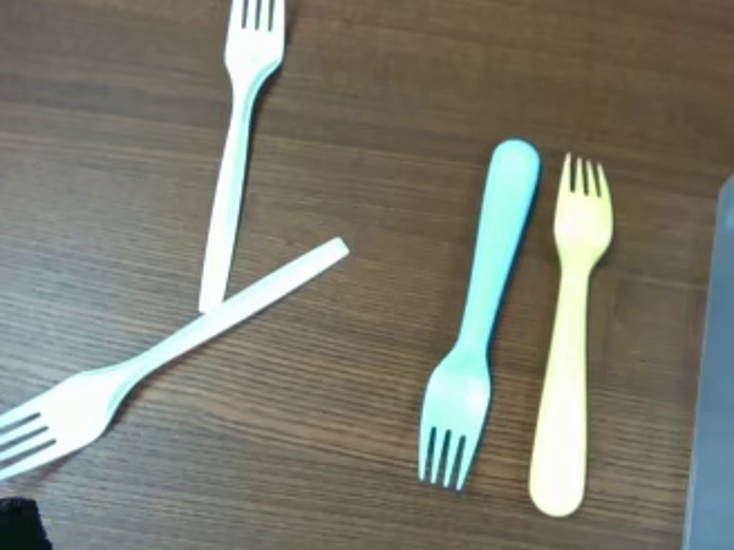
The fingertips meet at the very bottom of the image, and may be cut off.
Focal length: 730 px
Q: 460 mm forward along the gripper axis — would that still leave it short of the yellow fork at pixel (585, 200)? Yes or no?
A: No.
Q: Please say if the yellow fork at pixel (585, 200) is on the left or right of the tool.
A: Right.
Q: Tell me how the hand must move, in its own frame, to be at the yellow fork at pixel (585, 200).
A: Right 85 mm, then down 39 mm, then forward 236 mm.
